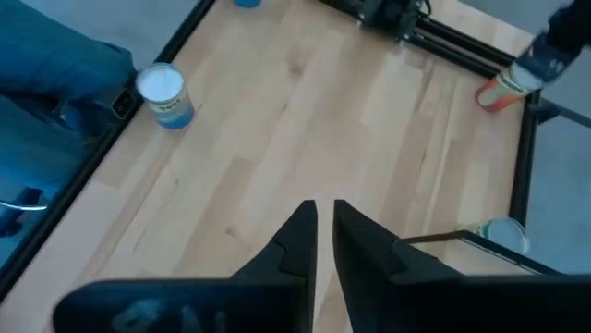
Estimate the blue-labelled can located at [159, 81]'s real width, not how big it looks in the image.
around 5.8 cm

how long is the thing, the blue-labelled can located at [159, 81]
around 11.0 cm

Tell me how far into the scene the blue-labelled can located at [159, 81] sits, measured from the camera.
around 45.7 cm

